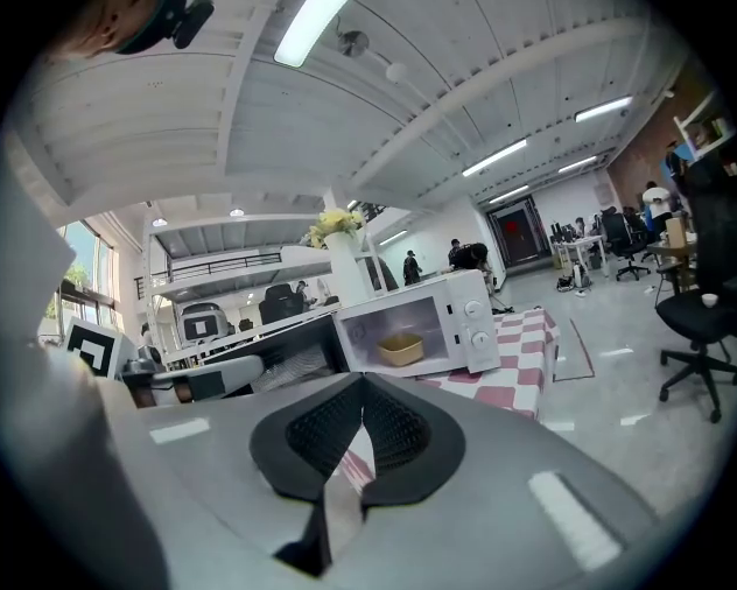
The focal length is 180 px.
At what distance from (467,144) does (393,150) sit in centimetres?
118.3

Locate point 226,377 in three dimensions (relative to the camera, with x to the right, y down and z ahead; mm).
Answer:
(-121, 71, 119)

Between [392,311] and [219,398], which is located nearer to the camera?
[219,398]

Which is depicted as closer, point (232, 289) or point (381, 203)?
point (232, 289)

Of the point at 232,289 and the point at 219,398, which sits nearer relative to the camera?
the point at 219,398

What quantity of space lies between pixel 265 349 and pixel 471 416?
0.375 m

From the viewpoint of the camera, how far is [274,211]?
2738 millimetres

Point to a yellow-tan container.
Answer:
[400, 348]

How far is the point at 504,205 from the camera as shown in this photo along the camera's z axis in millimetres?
4523

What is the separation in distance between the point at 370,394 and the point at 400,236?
5293 millimetres

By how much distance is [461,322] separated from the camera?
0.378 meters

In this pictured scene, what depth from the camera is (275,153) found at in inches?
62.50

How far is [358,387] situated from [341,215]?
0.544m

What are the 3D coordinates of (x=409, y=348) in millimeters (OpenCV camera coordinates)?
(113, 145, 464)

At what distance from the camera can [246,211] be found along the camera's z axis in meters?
2.390

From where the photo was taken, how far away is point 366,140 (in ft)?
6.044

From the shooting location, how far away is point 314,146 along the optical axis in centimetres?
170.8

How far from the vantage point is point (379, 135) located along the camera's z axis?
1.806m
